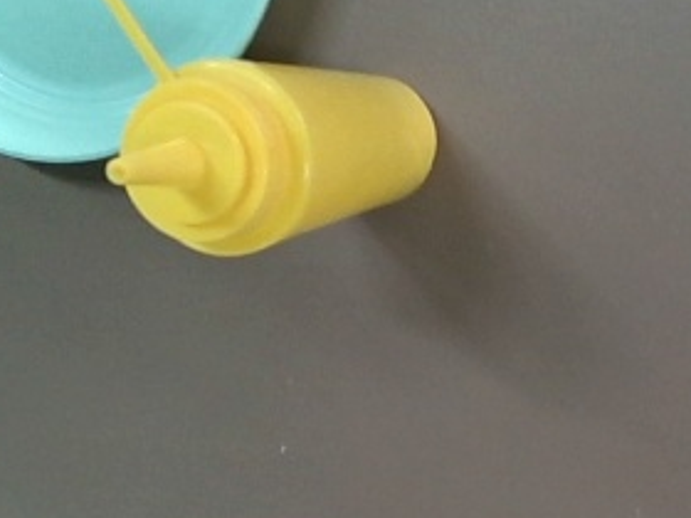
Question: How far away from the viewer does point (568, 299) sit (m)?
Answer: 0.351m.

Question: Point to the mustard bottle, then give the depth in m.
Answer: (275, 156), 0.230m

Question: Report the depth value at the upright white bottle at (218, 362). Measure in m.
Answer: I don't see any upright white bottle in this image.

